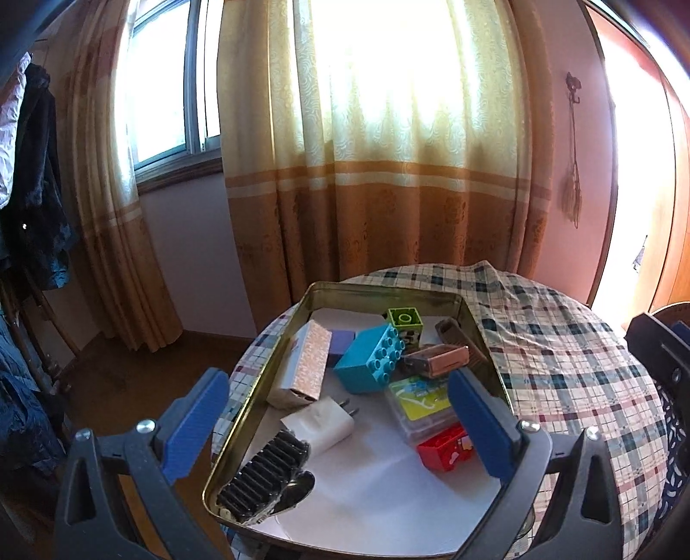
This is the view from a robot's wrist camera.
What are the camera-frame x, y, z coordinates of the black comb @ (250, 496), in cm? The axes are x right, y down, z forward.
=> (-4.8, 11.2, 10.8)
